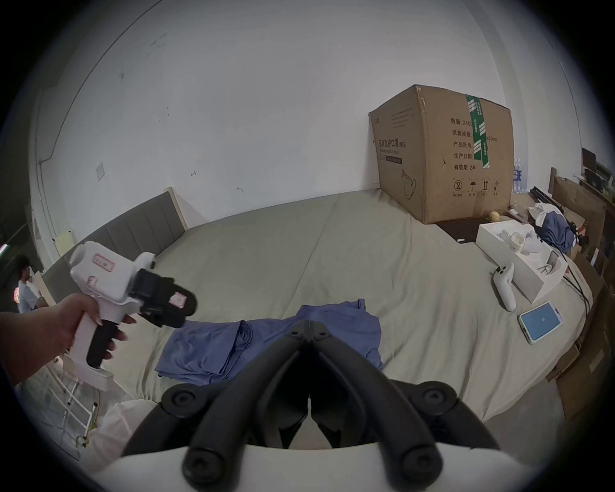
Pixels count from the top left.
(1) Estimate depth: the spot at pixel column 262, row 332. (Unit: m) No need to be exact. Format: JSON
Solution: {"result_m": 0.31}
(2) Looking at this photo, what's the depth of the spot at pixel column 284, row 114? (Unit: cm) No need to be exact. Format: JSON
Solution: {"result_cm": 92}
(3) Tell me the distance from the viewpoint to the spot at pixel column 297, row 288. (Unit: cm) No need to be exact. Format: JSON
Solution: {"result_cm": 43}
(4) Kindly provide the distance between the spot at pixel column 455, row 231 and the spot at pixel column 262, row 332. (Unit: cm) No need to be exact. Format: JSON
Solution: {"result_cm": 65}
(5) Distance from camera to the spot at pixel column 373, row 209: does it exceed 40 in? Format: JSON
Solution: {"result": false}
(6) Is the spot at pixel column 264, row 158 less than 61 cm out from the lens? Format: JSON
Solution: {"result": false}
